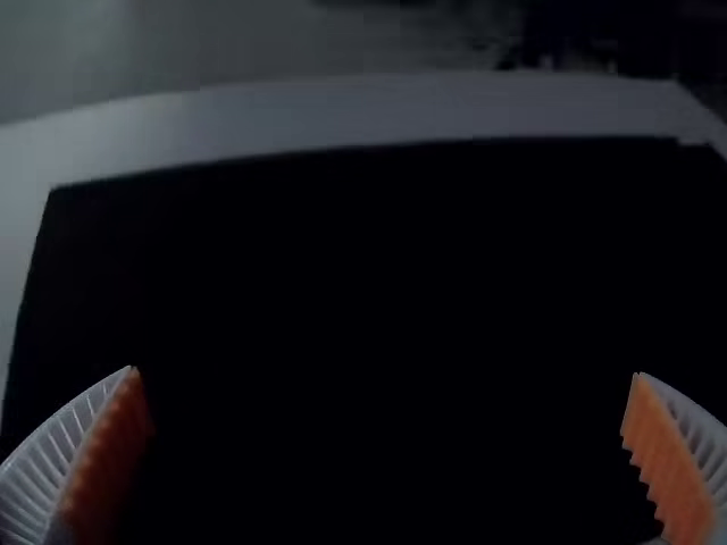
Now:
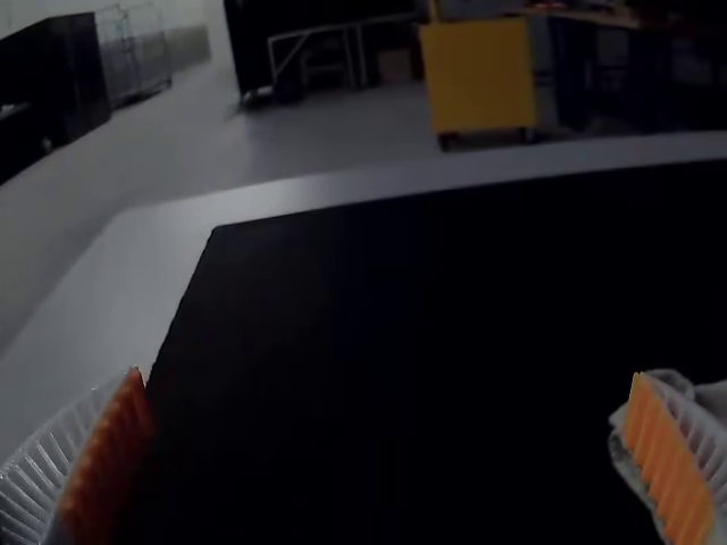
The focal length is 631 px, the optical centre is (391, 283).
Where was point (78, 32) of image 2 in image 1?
out of view
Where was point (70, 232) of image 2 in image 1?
out of view
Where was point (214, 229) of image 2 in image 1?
[51, 193]
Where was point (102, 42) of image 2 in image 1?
out of view
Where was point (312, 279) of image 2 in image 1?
[149, 308]
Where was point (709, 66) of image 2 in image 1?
out of view
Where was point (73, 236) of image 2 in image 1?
out of view
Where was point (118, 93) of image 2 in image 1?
out of view
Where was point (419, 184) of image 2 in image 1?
[276, 141]
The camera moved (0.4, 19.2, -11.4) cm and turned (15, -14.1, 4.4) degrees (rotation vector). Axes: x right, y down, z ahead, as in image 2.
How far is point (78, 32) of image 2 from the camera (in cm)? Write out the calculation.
Same point in image 1: out of view, so can't triangulate
Depth ≈ 618.8 cm
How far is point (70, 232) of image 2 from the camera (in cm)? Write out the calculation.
Same point in image 1: out of view, so can't triangulate
Depth ≈ 370.7 cm
